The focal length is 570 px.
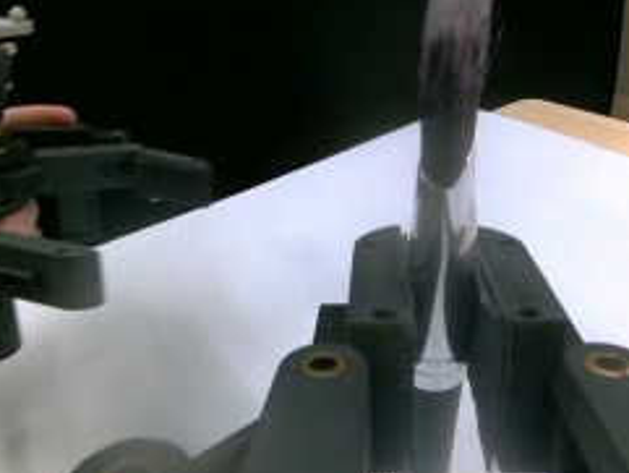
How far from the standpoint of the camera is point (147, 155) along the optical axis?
0.296 meters

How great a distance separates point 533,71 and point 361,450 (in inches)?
46.21

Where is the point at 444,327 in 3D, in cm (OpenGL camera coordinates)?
(2.1, -1.4, -8.8)

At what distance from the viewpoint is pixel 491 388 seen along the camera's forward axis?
0.257 ft

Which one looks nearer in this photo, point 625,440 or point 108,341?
point 625,440

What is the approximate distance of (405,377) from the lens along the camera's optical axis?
0.250 ft

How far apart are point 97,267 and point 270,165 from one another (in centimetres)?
73.1

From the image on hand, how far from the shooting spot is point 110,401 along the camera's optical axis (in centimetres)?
33.0

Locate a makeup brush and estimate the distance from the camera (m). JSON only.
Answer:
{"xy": [442, 124], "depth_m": 0.076}

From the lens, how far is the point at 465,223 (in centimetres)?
8.3

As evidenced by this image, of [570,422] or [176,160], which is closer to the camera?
[570,422]

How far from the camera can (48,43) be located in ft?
2.468

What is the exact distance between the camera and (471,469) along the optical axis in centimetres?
23.4

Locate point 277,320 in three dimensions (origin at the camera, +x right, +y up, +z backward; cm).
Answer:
(-2.1, -5.2, -35.6)

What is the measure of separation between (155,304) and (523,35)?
0.924 meters

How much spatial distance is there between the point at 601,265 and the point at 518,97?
863mm

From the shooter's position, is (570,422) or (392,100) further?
(392,100)

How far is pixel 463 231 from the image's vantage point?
0.273ft
